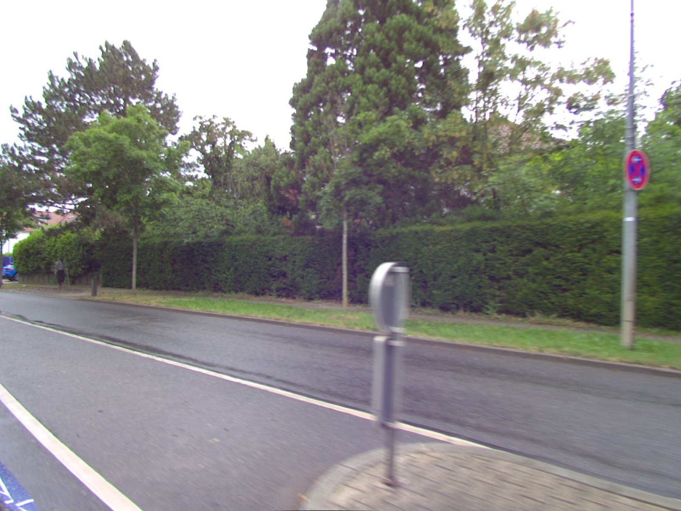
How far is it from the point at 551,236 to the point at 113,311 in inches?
506

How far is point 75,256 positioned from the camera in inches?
992

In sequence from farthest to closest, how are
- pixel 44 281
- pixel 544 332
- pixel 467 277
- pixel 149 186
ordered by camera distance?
1. pixel 44 281
2. pixel 149 186
3. pixel 467 277
4. pixel 544 332

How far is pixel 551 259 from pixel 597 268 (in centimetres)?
104

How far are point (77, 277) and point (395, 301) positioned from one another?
22.2 m

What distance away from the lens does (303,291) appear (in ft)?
45.9

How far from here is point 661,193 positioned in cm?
869

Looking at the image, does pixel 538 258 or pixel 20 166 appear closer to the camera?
pixel 538 258

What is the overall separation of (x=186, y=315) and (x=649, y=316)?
1078cm

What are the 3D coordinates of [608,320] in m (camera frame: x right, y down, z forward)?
(5.48, 1.28, 8.88)

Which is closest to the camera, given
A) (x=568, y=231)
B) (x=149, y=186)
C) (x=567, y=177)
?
(x=568, y=231)

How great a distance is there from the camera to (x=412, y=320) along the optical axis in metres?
9.71

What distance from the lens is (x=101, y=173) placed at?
45.7 feet

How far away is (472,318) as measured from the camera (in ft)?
33.9

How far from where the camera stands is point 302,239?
1397 centimetres

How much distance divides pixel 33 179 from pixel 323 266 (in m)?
15.9

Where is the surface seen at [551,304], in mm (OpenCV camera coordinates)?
(4626, 1051, 9480)

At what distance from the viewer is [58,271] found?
23.9m

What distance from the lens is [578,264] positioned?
9.14 meters

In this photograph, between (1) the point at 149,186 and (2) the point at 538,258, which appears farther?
(1) the point at 149,186

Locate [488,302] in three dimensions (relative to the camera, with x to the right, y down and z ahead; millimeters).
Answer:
(3581, 1118, 10425)

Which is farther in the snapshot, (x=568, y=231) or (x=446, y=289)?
(x=446, y=289)

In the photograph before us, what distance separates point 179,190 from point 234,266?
3388 mm
